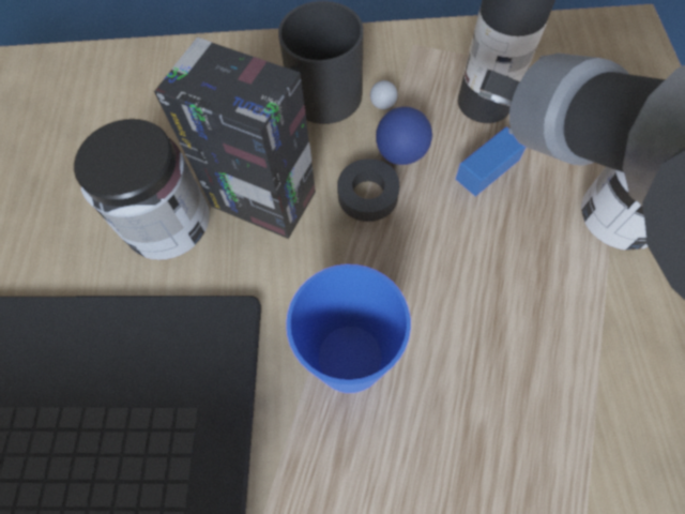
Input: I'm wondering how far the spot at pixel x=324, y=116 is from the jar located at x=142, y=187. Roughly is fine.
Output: 223 mm
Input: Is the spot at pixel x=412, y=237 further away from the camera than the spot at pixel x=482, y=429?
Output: Yes
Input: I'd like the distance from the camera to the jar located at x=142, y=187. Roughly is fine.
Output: 396 mm
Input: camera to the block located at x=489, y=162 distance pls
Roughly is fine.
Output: 494 mm
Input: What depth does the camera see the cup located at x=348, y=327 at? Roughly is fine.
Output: 455 mm
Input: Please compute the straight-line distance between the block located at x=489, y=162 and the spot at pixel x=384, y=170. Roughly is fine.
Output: 101 mm
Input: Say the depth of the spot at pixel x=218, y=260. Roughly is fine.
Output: 491 mm
